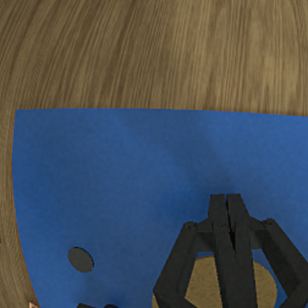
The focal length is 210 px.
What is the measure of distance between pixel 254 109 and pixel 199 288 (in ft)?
0.474

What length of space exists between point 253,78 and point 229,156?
0.061 m

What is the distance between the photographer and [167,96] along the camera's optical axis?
0.473ft

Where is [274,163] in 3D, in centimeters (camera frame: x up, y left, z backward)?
(-0.8, -8.5, -13.1)

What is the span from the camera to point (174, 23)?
14.3cm

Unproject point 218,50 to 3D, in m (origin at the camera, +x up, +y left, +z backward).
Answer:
(0.078, -0.045, -0.138)

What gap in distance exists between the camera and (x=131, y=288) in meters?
0.149

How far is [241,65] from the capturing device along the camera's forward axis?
13.6cm

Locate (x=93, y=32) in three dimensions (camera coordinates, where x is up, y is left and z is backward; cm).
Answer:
(9.9, 5.8, -15.4)

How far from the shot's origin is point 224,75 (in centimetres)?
13.8

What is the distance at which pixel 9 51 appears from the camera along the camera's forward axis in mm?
170

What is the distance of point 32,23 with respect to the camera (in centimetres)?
16.6

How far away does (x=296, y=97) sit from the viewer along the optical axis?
0.129 meters

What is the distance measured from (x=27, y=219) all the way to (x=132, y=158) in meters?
0.119

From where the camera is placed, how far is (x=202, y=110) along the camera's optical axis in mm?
139
